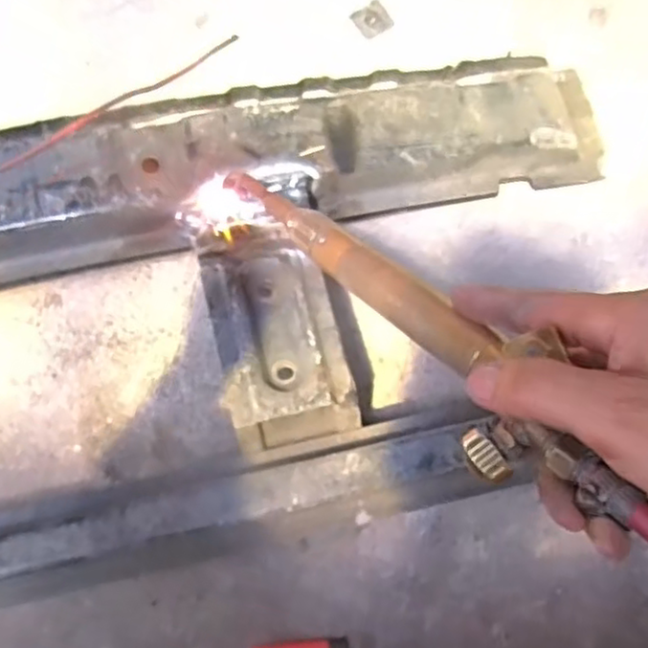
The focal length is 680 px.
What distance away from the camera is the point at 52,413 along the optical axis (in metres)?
0.575

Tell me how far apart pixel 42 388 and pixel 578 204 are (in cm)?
51.3

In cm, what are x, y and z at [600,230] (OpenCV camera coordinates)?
(25.3, -8.5, 64.1)

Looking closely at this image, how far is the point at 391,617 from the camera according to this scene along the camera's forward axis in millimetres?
554

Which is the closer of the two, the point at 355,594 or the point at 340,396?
the point at 340,396

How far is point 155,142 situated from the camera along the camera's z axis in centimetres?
53.0

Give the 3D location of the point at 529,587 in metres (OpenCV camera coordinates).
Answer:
(0.170, 0.219, 0.563)

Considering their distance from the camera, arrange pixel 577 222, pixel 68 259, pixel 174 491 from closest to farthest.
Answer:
pixel 174 491 < pixel 68 259 < pixel 577 222

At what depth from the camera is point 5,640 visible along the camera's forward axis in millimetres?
532

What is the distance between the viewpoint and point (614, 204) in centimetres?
64.7

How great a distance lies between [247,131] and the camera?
1.777 feet

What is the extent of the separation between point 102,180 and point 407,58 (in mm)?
330

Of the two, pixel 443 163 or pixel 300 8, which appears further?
pixel 300 8

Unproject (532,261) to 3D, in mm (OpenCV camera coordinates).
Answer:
(189, -56, 632)

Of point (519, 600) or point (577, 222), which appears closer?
point (519, 600)

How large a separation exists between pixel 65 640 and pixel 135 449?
163 mm

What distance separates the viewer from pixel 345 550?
1.832 ft

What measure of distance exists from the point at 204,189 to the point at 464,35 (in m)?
0.332

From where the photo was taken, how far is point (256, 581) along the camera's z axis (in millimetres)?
549

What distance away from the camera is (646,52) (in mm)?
689

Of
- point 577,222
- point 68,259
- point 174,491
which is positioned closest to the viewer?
point 174,491

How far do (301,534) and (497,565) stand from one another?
0.184 meters

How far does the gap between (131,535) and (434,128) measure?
1.295 feet
